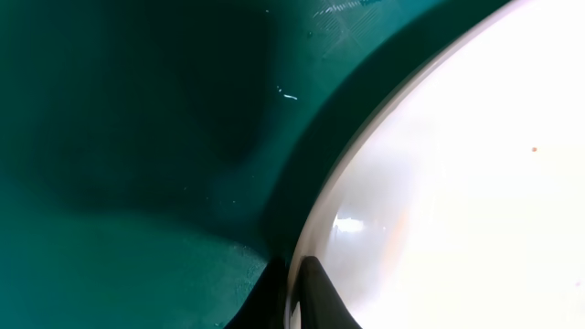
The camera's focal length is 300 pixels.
Prompt: With depth held fixed, what translation aligns the gripper with the plate at (457, 184)?
Response: 5.0 cm to the right, 2.8 cm up

Prompt: How far ahead of the fingertips, along the gripper's axis, is the plate at (457, 184)?
Response: 0.6 cm

